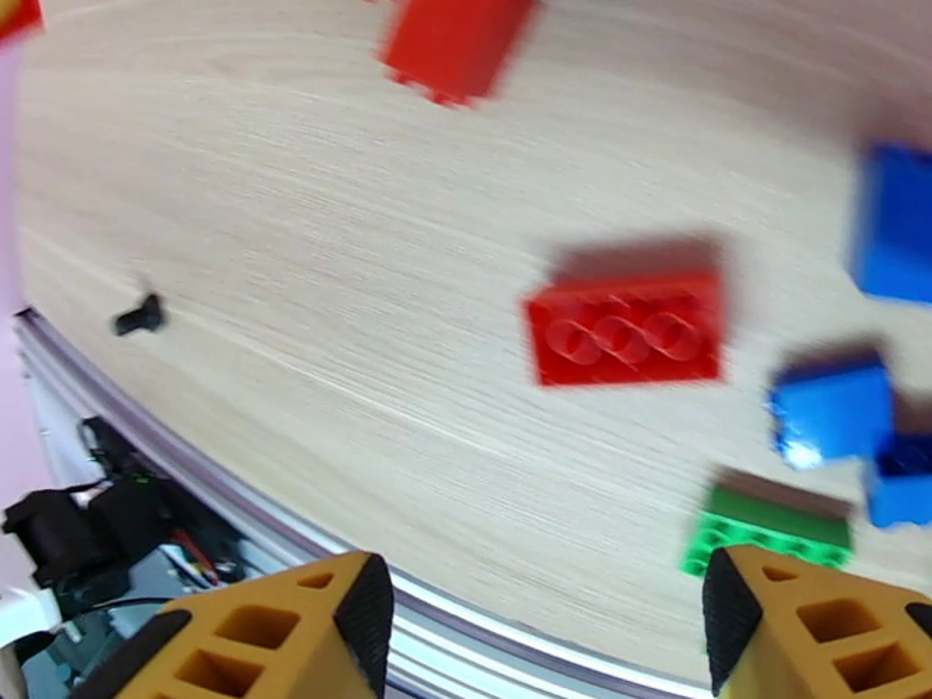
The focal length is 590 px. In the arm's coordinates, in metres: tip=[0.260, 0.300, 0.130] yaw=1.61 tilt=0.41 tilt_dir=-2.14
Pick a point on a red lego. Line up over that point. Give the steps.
Red lego: at (626, 329)
Where the gripper would land: (654, 370)
Gap right in the picture ≈ -0.011 m
Gap up in the picture ≈ 0.011 m
Picture right, in the arm's axes = (cos(yaw), sin(yaw)) = (cos(1.61), sin(1.61)) = (-0.039, 0.999)
Picture up, in the arm's axes = (-sin(yaw), cos(yaw)) = (-0.999, -0.039)
Move = gap right × picture right + gap up × picture up = -0.011 × (-0.039, 0.999) + 0.011 × (-0.999, -0.039) = (-0.011, -0.011) m
Goal = tip + move = (0.260, 0.300) + (-0.011, -0.011) = (0.249, 0.289) m
Distance to move = √((-0.011)² + (-0.011)²) = 0.016 m
Lined up already (within 0.02 m)? 0.016 < 0.02, so yes
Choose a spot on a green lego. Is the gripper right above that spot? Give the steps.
Green lego: at (766, 527)
Where the gripper would land: (654, 370)
Gap right in the picture ≈ 0.045 m
Gap up in the picture ≈ -0.061 m
Picture right, in the arm's axes = (cos(yaw), sin(yaw)) = (cos(1.61), sin(1.61)) = (-0.039, 0.999)
Picture up, in the arm's axes = (-sin(yaw), cos(yaw)) = (-0.999, -0.039)
Move = gap right × picture right + gap up × picture up = 0.045 × (-0.039, 0.999) + (-0.061) × (-0.999, -0.039) = (0.059, 0.047) m
Goal = tip + move = (0.260, 0.300) + (0.059, 0.047) = (0.319, 0.347) m
Distance to move = √(0.059² + 0.047²) = 0.075 m
Lined up (within 0.02 m)? 0.075 ≥ 0.02, so no
